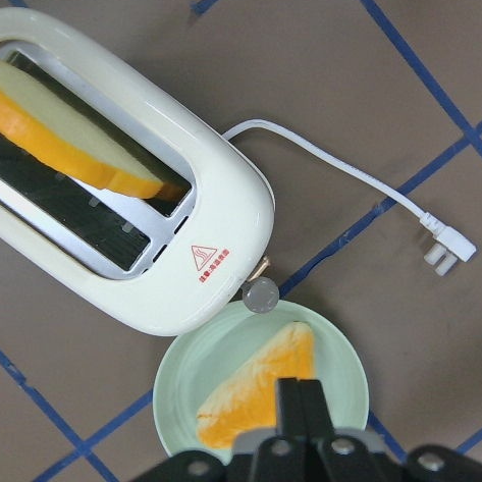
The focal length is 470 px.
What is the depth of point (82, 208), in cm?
33.0
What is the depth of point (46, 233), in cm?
28.1
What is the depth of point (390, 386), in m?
0.45
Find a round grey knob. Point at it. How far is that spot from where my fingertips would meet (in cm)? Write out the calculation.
Where the fingertips would meet: at (298, 409), depth ≈ 16.0 cm
Round grey knob: at (262, 290), depth ≈ 30.3 cm
Ahead = object depth − fingertip depth = 30.3 − 16.0 = 14.3 cm
Right of the fingertips ≈ -1.2 cm
Down from the fingertips ≈ -2.4 cm
Total distance = √(ahead² + right² + down²) = √(14.3² + (-1.2)² + (-2.4)²) = 14.5 cm
